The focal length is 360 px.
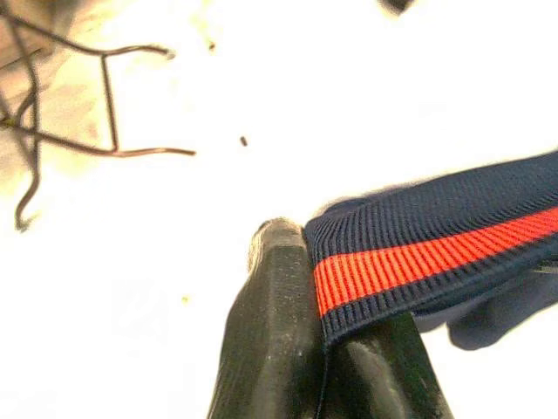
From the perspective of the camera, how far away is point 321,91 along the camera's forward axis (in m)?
0.978

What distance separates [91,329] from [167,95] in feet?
2.326

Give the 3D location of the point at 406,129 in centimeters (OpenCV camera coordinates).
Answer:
(31.1, -20.0, 88.3)

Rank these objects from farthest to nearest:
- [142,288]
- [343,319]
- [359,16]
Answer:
[359,16] > [142,288] > [343,319]

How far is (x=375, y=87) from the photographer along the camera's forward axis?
94.5 centimetres

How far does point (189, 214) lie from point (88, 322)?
1.196ft

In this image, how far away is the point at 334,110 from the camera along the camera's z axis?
0.947 meters

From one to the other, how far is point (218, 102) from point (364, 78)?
0.426m

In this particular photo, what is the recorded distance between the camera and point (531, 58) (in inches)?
34.69

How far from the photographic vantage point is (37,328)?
89.3 centimetres

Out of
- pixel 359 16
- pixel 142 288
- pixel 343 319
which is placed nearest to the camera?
pixel 343 319

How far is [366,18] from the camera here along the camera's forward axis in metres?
1.039

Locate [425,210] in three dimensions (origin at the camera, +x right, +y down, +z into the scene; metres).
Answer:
(0.030, 0.000, 0.076)

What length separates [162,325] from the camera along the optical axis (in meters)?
0.833

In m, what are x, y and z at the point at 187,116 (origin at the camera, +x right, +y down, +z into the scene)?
(-0.289, -0.279, 1.056)

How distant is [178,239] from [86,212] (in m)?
0.316

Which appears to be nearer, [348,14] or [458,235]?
[458,235]

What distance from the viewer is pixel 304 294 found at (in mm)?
61

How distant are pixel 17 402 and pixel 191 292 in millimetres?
496

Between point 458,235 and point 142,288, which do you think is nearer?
point 458,235

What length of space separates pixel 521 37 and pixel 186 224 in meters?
0.994

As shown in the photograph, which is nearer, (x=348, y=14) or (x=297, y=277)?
(x=297, y=277)

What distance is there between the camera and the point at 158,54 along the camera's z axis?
119.7 centimetres
